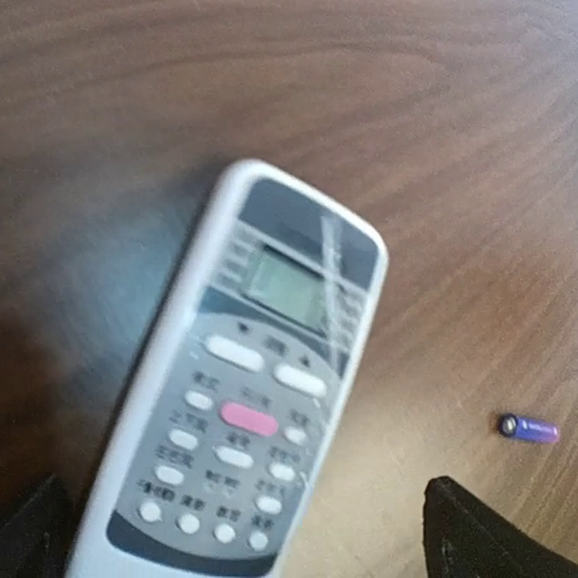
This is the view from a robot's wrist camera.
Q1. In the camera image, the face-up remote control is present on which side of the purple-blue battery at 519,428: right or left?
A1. left

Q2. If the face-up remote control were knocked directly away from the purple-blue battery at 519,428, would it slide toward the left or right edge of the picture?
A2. left

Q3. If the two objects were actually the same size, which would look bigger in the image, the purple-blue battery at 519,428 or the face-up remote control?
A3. the face-up remote control

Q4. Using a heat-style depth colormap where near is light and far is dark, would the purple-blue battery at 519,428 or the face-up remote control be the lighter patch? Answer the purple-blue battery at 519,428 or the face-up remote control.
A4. the face-up remote control

